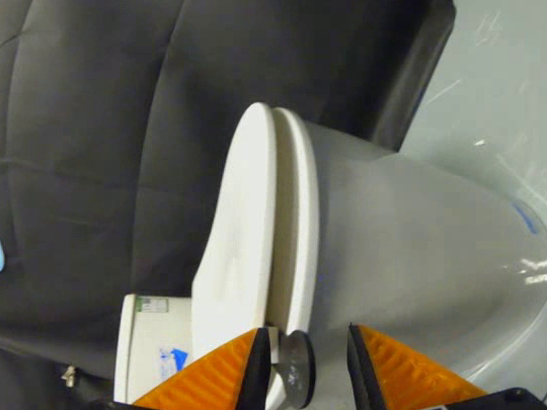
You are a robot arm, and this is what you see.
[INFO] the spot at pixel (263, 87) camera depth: 655 millimeters
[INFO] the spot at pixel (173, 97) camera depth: 634 millimeters
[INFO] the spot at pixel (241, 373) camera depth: 109 millimeters
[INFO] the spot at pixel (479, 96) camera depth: 512 millimeters
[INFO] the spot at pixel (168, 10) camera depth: 532 millimeters
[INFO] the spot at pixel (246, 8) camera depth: 557 millimeters
